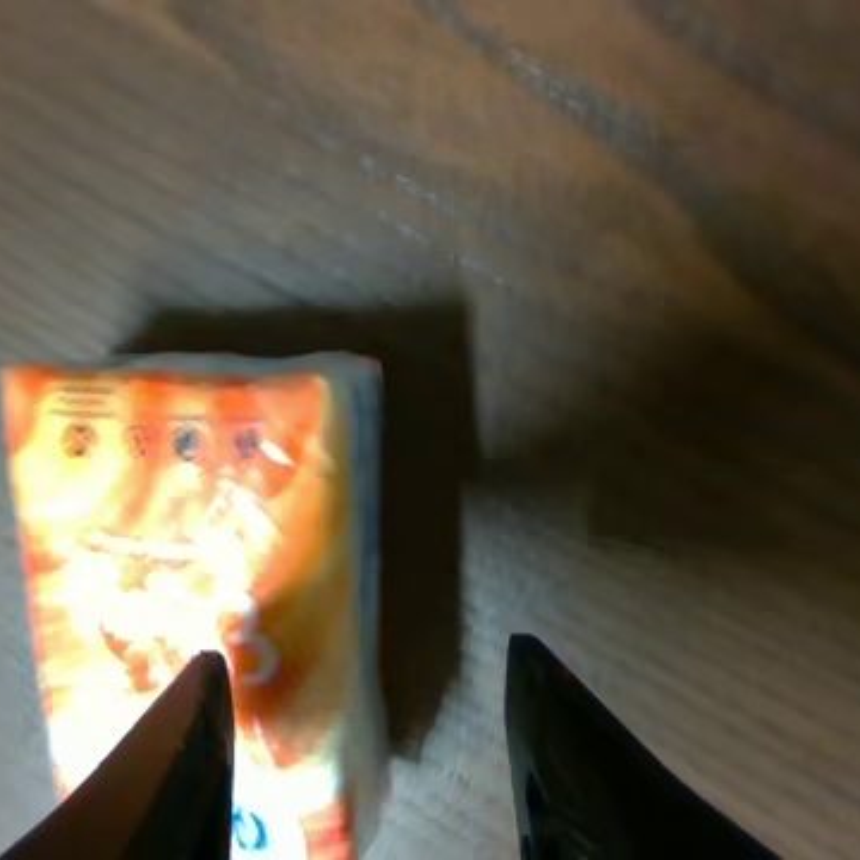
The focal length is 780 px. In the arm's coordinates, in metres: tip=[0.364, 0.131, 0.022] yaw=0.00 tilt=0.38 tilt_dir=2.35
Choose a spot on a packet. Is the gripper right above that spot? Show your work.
Packet: at (197, 457)
Going straight down, the gripper lands at: (365, 683)
Error right in the image ≈ -0.021 m
Error up in the image ≈ 0.030 m
Image right, in the arm's axes = (cos(yaw), sin(yaw)) = (cos(0.00), sin(0.00)) = (1.000, 0.000)
Image up, in the arm's axes = (-sin(yaw), cos(yaw)) = (0.000, 1.000)
Move = error right × image right + error up × image up = -0.021 × (1.000, 0.000) + 0.030 × (0.000, 1.000) = (-0.021, 0.030) m
Goal = tip + move = (0.364, 0.131) + (-0.021, 0.030) = (0.343, 0.161) m
Distance to move = √((-0.021)² + 0.030²) = 0.037 m
Lined up (within 0.02 m)? 0.037 ≥ 0.02, so no
